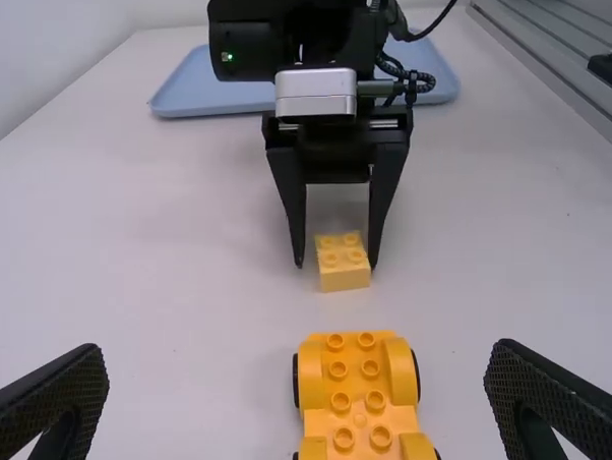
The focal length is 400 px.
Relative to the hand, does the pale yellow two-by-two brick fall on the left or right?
Right
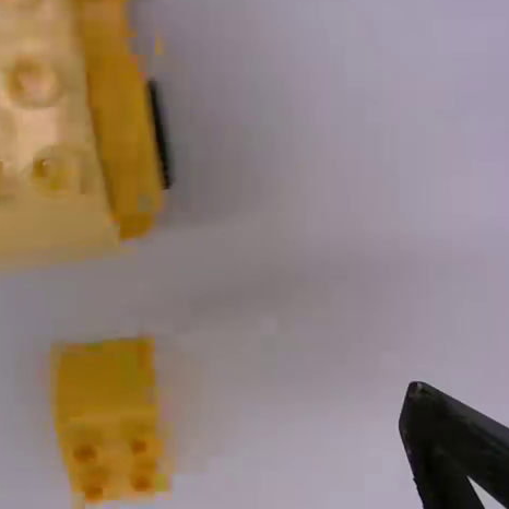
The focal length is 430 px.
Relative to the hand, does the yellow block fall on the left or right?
Left
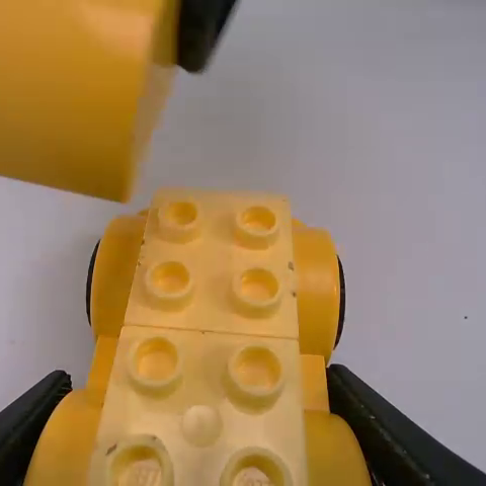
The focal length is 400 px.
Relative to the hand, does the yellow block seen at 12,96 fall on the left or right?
Left
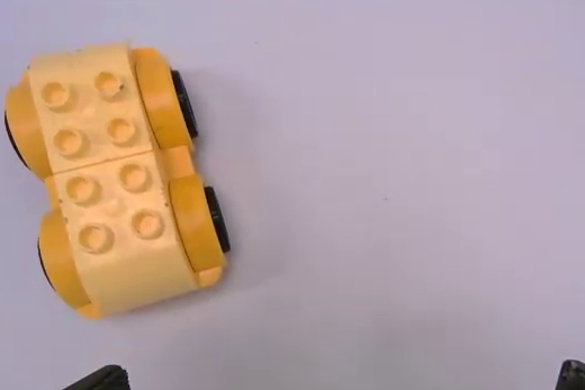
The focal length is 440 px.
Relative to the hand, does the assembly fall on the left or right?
Left
